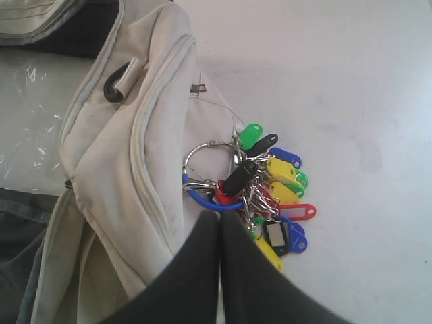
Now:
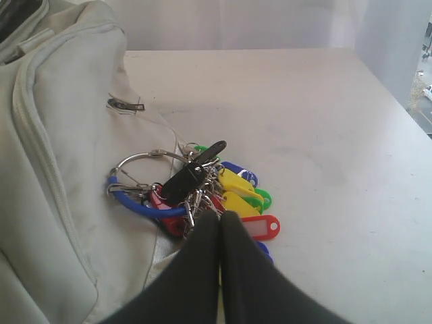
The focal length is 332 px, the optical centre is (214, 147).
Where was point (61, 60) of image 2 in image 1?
[159, 123]
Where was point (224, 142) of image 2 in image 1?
[275, 136]
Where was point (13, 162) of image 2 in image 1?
[139, 220]
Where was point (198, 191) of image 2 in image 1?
[251, 187]
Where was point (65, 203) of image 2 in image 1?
[168, 233]
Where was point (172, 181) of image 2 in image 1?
[231, 178]
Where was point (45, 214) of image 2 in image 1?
[159, 247]
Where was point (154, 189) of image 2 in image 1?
[217, 185]
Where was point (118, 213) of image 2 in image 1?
[192, 205]
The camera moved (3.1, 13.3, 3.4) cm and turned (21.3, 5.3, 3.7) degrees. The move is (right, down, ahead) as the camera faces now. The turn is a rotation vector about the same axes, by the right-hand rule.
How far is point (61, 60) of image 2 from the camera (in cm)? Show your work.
In image 1: (159, 123)
Lens distortion: small
Corrected for the turn = (159, 123) rotated by (-21.3, -5.3, -3.7) degrees = (126, 255)
Parallax in y = 255 - 60 = 195 px
Pixels from centre = 255 - 147 = 108 px
Depth = (focal length × move down - pixels from centre × move ahead) / parallax = (332 × 13.3 - 108 × 3.4) / 195 = (4415.6 - 367.2) / 195 = 4048.4 / 195 = 20.8 cm
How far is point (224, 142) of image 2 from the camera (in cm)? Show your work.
In image 1: (275, 136)
Lens distortion: small
Corrected for the turn = (275, 136) rotated by (-21.3, -5.3, -3.7) degrees = (249, 260)
Parallax in y = 260 - 142 = 118 px
Pixels from centre = 260 - 147 = 113 px
Depth = (focal length × move down - pixels from centre × move ahead) / parallax = (332 × 13.3 - 113 × 3.4) / 118 = (4415.6 - 384.2) / 118 = 4031.4 / 118 = 34.2 cm
